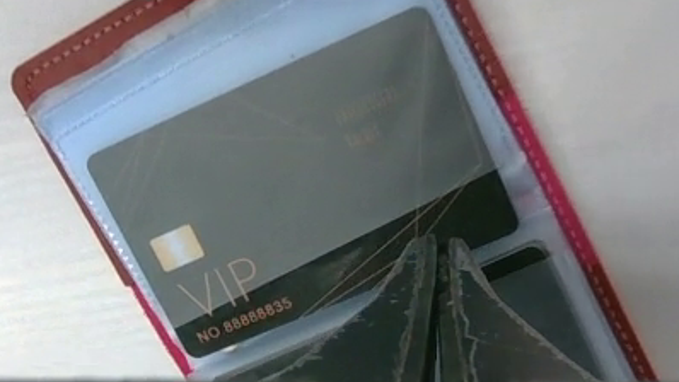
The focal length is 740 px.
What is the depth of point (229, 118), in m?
0.166
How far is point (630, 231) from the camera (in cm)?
17.2
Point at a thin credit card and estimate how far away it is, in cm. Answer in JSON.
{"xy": [278, 190], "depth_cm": 16.8}
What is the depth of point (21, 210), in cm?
18.3
